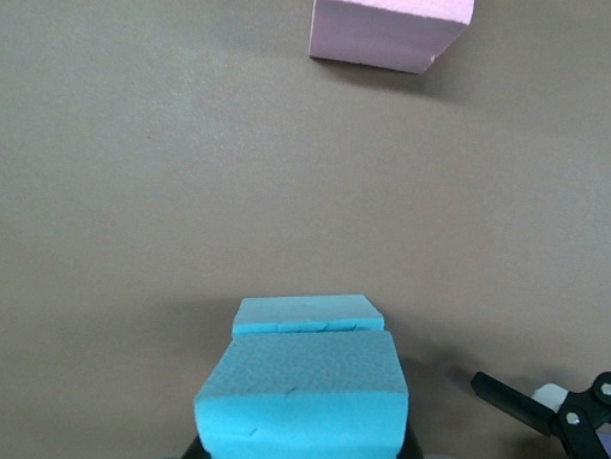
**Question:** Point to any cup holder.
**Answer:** I don't see any cup holder in this image.

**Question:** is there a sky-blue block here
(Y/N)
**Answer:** Y

